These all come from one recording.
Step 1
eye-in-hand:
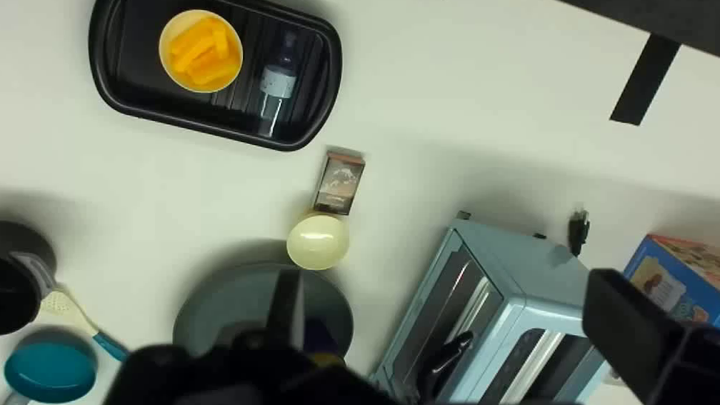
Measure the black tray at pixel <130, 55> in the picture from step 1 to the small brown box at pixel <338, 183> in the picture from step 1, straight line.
27.4cm
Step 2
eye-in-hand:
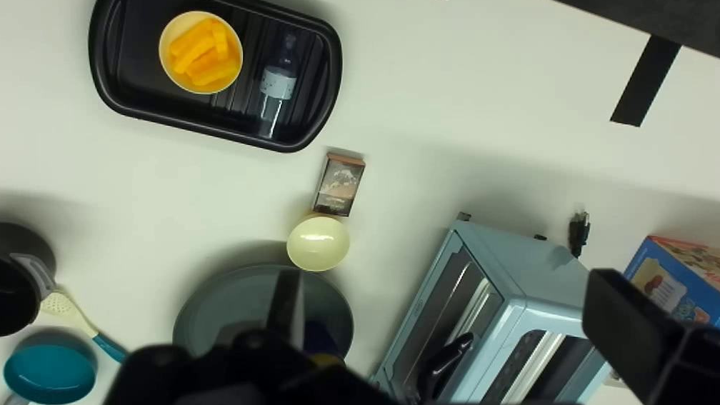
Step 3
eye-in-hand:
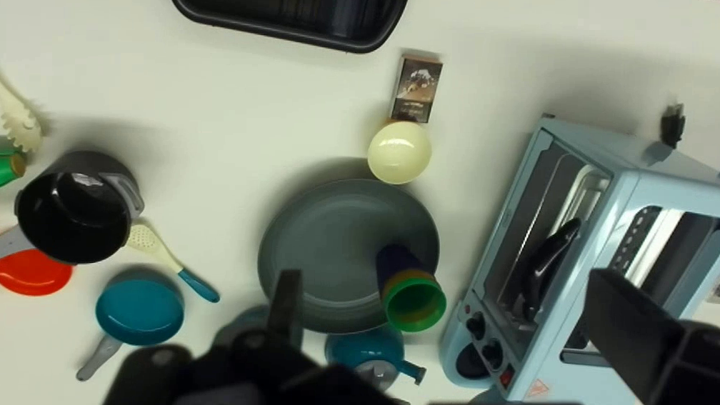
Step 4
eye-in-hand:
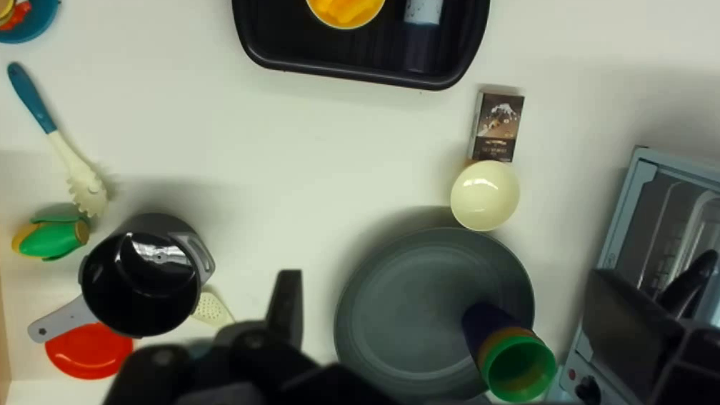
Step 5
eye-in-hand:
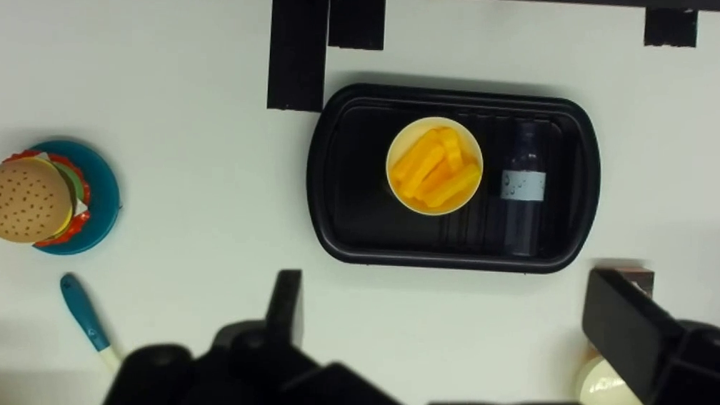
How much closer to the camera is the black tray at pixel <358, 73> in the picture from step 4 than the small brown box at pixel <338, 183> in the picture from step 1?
11.9cm
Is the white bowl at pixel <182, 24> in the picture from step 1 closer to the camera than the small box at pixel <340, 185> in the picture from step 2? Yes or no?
yes
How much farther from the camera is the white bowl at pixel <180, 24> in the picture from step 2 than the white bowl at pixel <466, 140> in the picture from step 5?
8.5cm
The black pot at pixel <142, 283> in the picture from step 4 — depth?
59.9cm
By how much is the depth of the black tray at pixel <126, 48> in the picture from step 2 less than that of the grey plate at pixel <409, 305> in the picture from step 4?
10.9cm
